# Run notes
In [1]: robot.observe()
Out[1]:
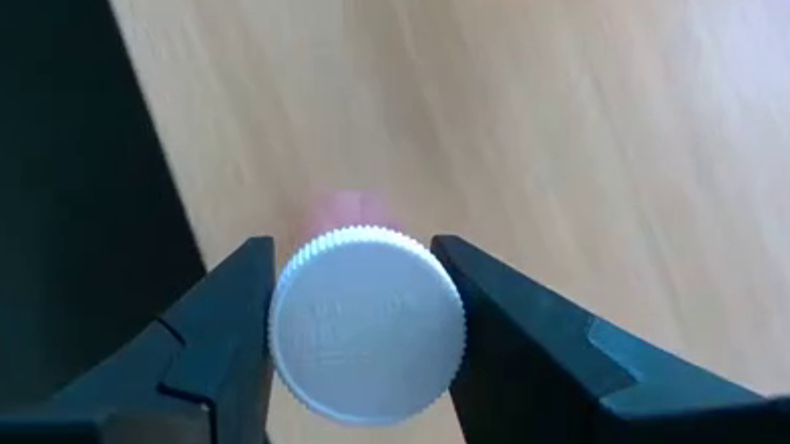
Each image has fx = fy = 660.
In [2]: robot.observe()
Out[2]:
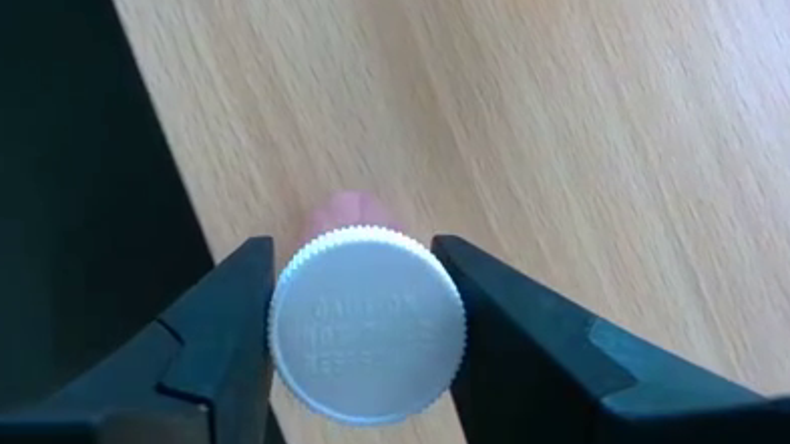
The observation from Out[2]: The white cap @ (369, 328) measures 1.1 in across.
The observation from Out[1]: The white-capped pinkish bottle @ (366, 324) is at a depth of 3.5 in.
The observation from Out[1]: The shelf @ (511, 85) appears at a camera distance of 6.7 in.
